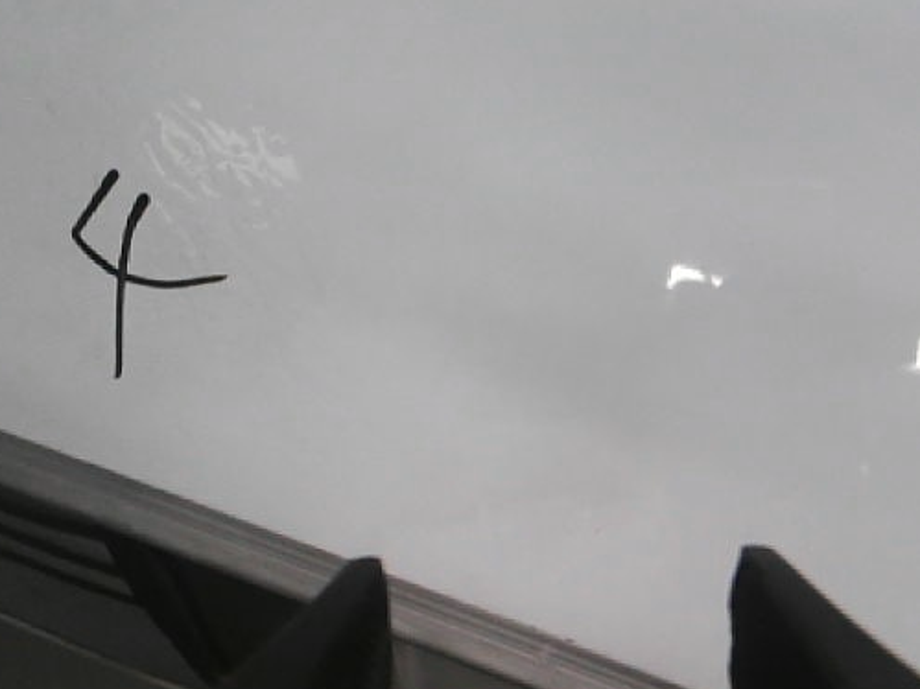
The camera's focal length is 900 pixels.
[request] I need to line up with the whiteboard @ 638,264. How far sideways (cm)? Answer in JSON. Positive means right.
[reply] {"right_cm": 2.3}
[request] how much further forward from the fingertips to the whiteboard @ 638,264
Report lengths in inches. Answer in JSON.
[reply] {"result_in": 6.6}
